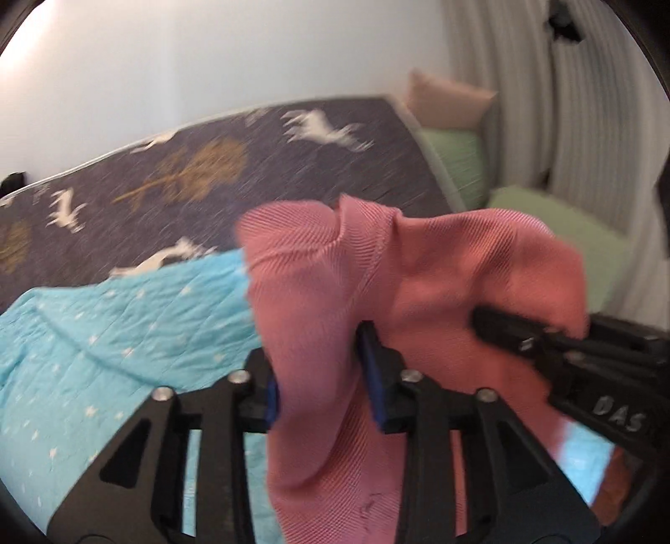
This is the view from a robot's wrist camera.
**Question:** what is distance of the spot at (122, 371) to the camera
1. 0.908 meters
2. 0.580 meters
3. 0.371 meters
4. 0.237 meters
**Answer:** 3. 0.371 meters

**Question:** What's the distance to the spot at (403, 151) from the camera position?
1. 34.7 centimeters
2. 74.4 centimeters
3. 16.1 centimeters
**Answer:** 2. 74.4 centimeters

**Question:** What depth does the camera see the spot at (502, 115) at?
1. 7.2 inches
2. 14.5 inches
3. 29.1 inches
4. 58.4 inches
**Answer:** 3. 29.1 inches

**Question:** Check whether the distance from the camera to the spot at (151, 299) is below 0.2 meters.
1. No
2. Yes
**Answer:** 1. No

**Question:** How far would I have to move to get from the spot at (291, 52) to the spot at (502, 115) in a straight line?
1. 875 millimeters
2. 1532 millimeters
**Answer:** 1. 875 millimeters

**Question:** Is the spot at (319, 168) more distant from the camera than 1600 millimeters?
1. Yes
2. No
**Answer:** 2. No

